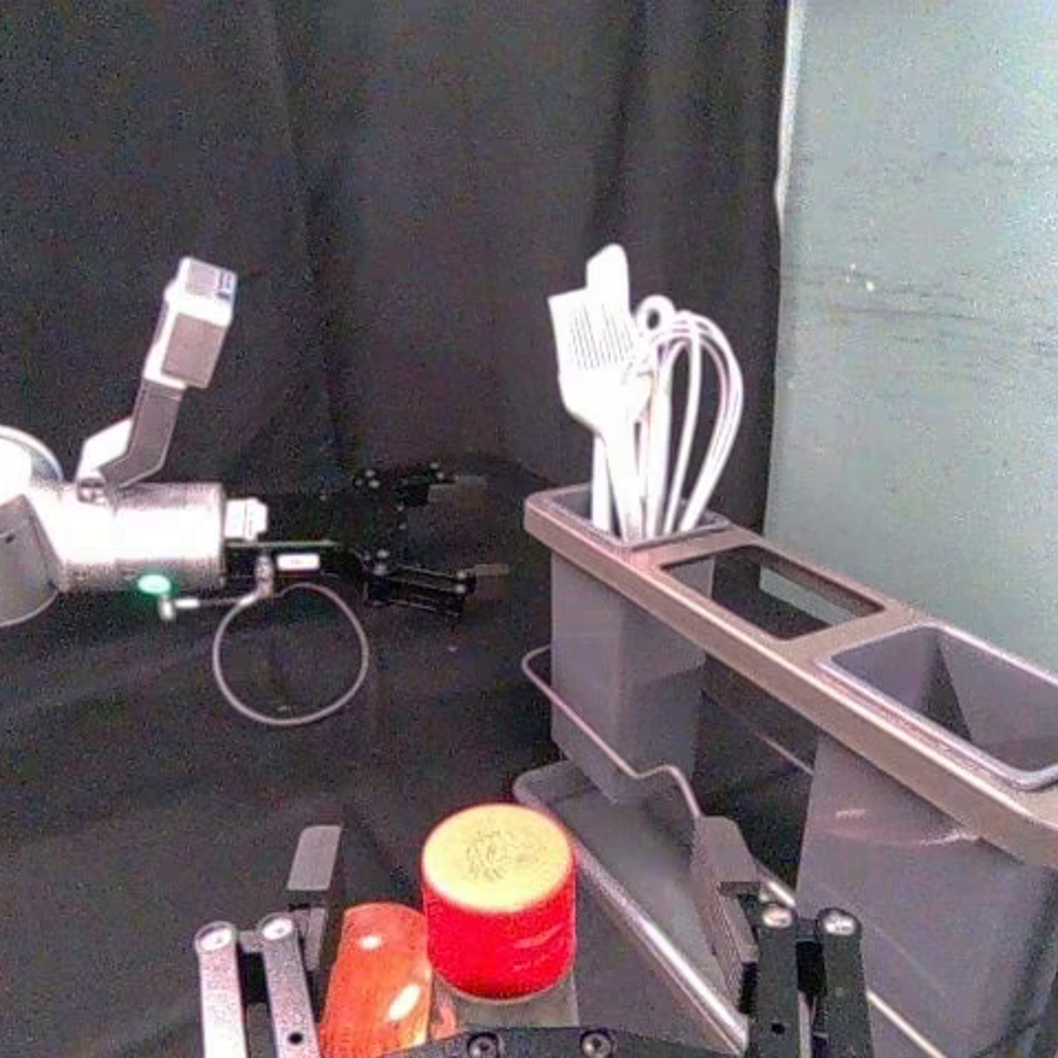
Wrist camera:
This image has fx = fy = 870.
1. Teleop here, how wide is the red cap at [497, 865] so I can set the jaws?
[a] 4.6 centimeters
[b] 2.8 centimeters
[b]
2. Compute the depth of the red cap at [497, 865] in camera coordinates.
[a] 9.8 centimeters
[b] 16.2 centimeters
[b]
